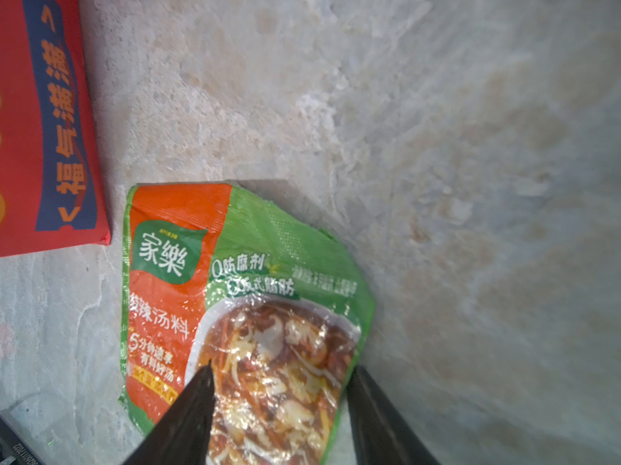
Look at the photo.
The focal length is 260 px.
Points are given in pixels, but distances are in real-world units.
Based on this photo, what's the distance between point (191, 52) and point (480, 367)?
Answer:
148 millimetres
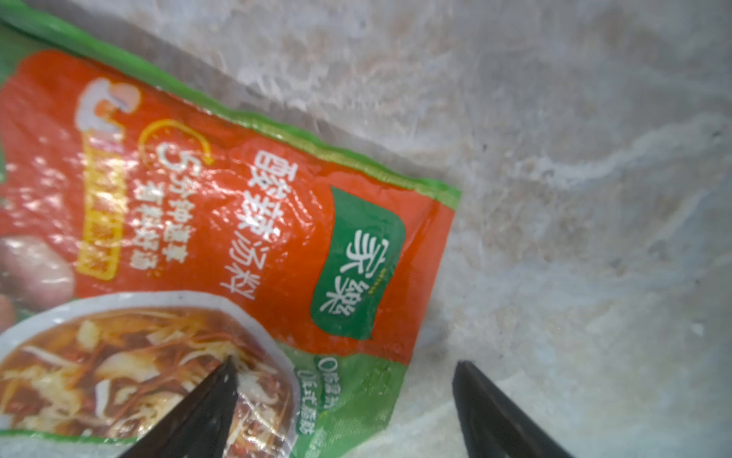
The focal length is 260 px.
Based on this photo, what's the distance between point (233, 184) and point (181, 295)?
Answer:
34 millimetres
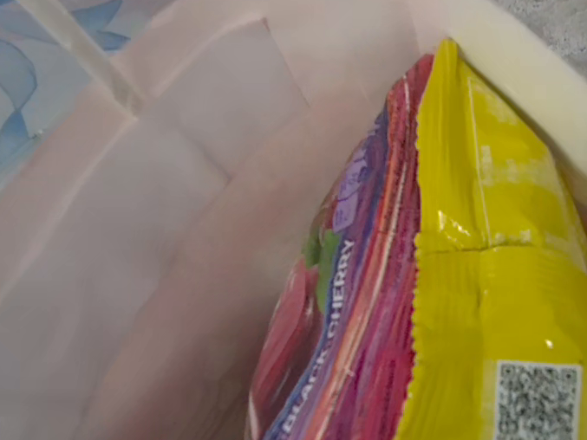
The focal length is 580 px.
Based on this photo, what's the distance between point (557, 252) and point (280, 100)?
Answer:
81 millimetres
